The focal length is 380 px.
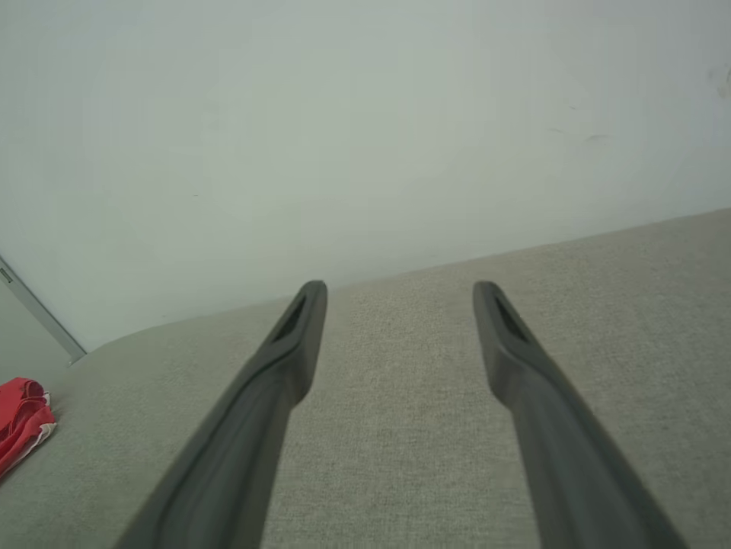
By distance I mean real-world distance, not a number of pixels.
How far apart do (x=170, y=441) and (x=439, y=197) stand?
1.530 ft

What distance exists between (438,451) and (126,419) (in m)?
0.352

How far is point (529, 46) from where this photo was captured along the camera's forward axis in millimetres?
456

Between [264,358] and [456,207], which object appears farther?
[456,207]

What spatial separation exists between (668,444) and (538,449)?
0.200 metres

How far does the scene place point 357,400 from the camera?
1.009 ft

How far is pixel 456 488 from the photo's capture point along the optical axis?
218 millimetres

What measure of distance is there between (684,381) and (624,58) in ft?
1.401

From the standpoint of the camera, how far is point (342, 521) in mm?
229

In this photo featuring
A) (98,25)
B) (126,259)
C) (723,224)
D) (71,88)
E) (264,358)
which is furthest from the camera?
(126,259)

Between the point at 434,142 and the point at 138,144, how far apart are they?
1.678 feet

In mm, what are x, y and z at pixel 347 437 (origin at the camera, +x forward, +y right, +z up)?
(279, -13, -121)

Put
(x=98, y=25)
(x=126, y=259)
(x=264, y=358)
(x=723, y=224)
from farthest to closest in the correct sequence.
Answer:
(x=126, y=259) > (x=98, y=25) > (x=723, y=224) > (x=264, y=358)

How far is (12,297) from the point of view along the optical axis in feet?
2.971

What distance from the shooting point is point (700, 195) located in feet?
1.598

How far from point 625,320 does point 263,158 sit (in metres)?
0.556

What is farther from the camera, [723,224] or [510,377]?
[723,224]

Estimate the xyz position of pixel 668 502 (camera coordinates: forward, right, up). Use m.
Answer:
(0.172, 0.154, -0.117)

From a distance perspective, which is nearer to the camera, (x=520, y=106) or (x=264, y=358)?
(x=264, y=358)

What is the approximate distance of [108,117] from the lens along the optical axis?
651mm

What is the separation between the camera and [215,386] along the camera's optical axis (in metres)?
0.403

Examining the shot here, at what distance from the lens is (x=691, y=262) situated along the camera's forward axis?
30.5 centimetres

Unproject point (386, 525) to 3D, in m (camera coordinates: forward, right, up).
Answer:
(0.217, 0.012, -0.148)
